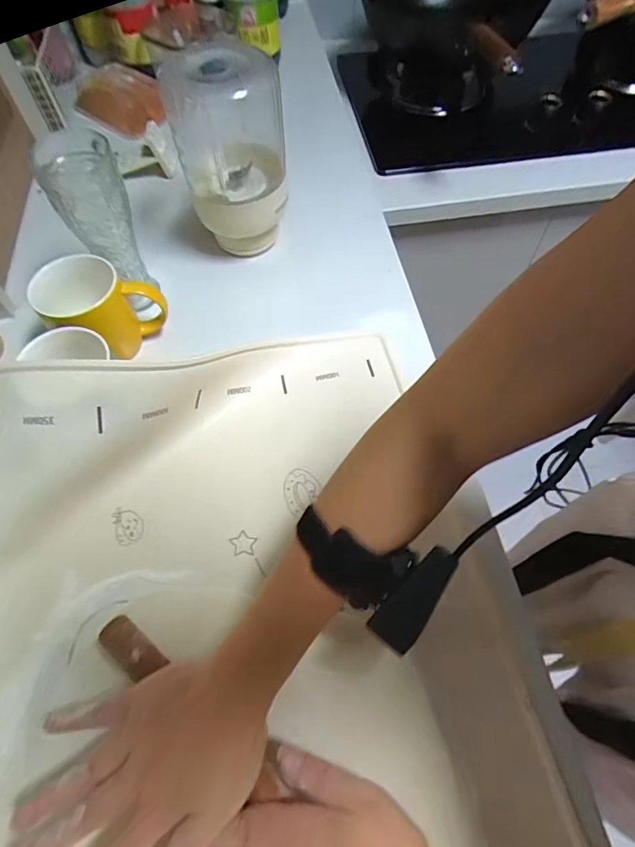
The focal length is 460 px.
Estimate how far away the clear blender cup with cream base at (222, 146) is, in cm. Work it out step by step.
Edges: (204, 40), (257, 256)
Actual size ~ 24.5 cm
Apparent size = sqrt((257 - 204)**2 + (256 - 40)**2) = 222 px
Distance = focal length * actual size / apparent size = 460 * 24.5 / 222 = 50.8 cm
